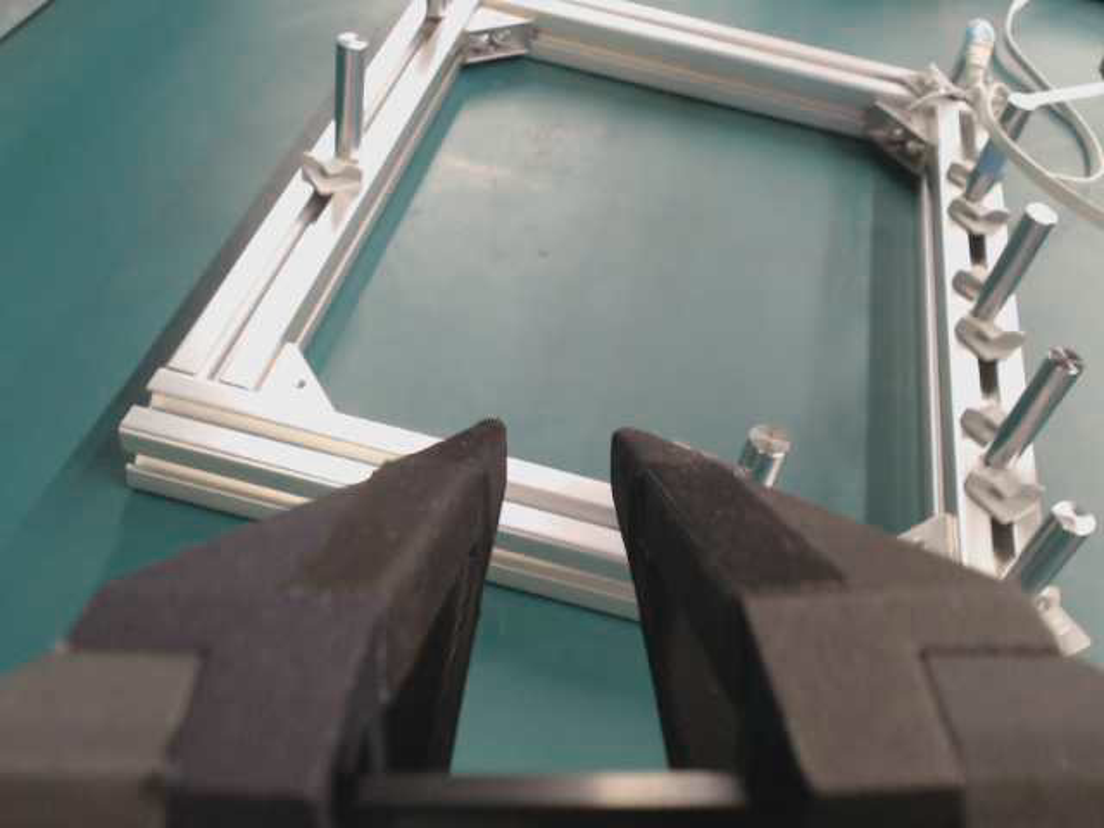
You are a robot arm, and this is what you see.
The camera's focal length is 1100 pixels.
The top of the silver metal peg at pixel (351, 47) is 8.1 cm above the work surface.
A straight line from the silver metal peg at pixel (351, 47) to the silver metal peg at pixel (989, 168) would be 28.0 cm long.
